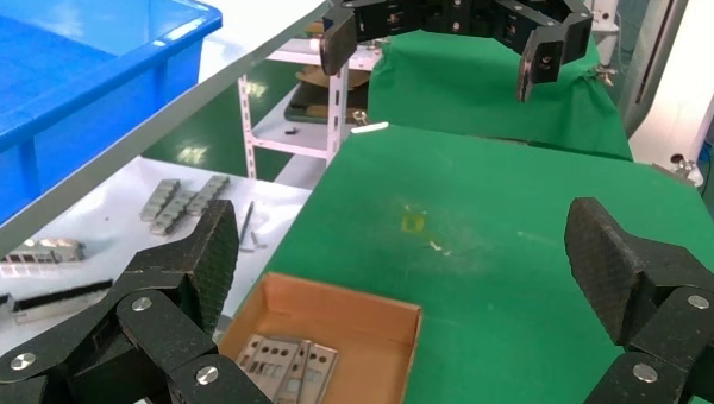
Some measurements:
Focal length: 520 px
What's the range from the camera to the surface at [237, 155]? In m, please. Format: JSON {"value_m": 2.20}
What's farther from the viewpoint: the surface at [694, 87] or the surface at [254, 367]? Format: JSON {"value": "surface at [694, 87]"}
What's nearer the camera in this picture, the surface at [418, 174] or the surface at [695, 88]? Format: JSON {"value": "surface at [418, 174]"}
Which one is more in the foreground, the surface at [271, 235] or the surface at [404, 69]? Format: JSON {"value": "surface at [271, 235]"}
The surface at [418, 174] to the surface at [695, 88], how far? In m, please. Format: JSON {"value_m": 1.44}
